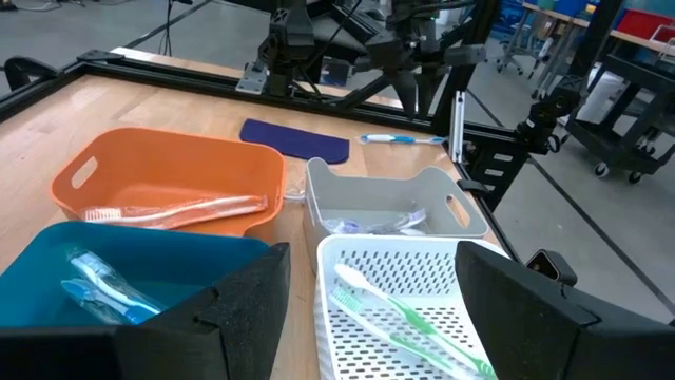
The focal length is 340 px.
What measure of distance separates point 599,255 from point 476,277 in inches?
87.84

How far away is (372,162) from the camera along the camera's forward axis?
23.73 inches

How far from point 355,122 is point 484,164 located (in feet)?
1.06

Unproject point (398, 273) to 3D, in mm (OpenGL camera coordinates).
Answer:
(56, -78, -332)

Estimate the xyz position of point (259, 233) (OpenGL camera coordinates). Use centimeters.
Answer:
(-7.7, -3.8, -32.8)

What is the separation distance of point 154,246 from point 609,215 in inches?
106.49

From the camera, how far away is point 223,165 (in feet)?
1.38

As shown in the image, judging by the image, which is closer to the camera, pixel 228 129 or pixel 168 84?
pixel 228 129

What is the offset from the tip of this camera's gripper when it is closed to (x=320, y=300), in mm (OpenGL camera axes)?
(-26, -66, -164)

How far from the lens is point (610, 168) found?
2.79m

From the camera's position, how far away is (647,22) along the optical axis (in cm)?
281.3

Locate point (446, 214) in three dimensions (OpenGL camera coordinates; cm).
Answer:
(13.7, -2.7, -44.0)

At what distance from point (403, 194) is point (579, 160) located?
3.10 m

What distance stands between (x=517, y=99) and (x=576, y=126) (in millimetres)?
1039

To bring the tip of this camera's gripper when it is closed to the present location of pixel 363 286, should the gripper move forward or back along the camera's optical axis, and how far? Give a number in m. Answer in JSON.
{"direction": "forward", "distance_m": 0.192}

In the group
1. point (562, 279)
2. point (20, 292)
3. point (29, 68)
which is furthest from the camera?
point (29, 68)

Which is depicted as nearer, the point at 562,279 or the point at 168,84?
the point at 562,279

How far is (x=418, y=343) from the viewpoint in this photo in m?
0.30

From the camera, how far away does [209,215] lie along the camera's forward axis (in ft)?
1.27

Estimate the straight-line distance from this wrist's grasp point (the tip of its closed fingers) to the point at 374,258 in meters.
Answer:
0.21

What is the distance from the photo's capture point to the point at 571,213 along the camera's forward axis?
2131 mm

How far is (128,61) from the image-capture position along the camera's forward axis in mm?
687

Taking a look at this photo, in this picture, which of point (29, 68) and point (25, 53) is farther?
point (25, 53)

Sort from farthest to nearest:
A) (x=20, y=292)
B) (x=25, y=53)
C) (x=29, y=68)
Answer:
1. (x=25, y=53)
2. (x=29, y=68)
3. (x=20, y=292)

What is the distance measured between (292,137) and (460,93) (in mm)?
360

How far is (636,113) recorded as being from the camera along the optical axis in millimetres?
3082

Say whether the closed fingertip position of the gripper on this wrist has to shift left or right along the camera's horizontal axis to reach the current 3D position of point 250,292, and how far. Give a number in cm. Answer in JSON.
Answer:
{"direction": "left", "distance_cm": 2.9}
